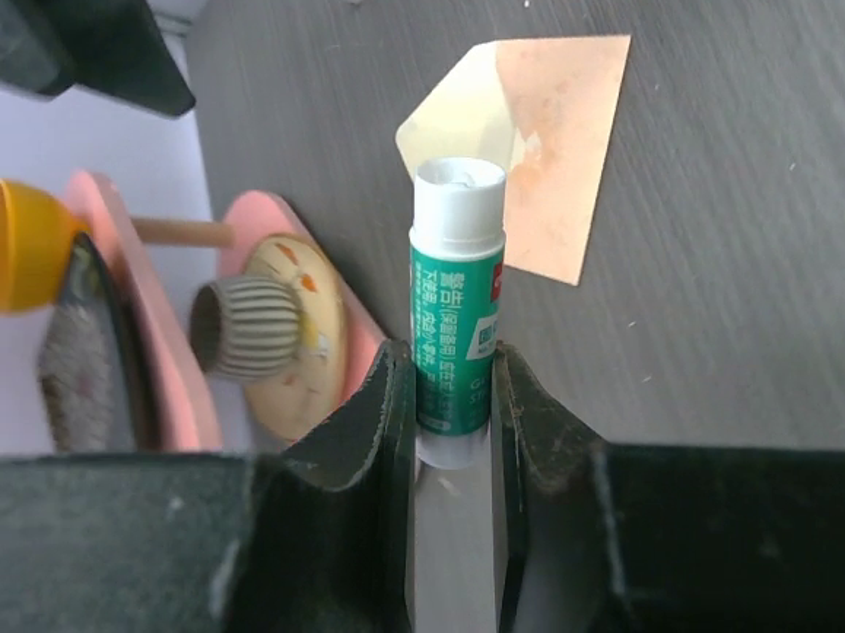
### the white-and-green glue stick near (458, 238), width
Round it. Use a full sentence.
The true width of the white-and-green glue stick near (458, 238) is 2 centimetres.

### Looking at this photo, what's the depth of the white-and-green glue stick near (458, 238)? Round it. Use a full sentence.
The z-distance from the camera to the white-and-green glue stick near (458, 238) is 11 centimetres.

